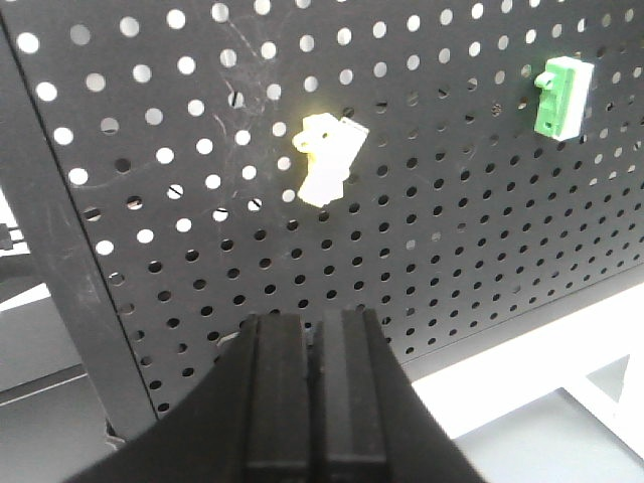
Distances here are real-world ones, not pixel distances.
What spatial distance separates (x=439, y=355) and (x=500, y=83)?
0.559 feet

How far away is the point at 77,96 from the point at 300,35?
0.08m

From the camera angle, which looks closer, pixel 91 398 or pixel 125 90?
pixel 125 90

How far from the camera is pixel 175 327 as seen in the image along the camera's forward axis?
0.752 ft

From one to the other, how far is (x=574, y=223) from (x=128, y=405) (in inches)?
10.70

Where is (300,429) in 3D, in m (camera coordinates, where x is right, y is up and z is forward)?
(-0.002, -0.030, 0.073)

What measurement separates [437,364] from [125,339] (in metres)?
0.20

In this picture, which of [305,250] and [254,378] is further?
[305,250]

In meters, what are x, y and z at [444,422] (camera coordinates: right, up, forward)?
(0.081, -0.122, 0.305)

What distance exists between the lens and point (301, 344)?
0.09 m

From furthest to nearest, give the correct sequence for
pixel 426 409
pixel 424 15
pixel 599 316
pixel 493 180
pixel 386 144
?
pixel 599 316 → pixel 493 180 → pixel 386 144 → pixel 424 15 → pixel 426 409

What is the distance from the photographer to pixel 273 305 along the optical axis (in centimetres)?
24.6

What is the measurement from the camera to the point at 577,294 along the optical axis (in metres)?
0.35

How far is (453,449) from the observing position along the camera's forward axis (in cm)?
6.9

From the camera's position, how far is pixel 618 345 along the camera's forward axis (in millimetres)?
349

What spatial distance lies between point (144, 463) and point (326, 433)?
0.03m

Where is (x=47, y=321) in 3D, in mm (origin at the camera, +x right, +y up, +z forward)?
(-140, -54, 267)

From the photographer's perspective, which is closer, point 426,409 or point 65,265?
point 426,409

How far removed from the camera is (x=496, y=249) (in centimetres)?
29.1

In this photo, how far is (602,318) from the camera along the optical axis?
1.165ft

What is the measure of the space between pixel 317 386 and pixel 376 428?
0.01 m

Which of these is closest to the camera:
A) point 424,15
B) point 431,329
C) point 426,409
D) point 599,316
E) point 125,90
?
point 426,409

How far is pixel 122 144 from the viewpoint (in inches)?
7.26
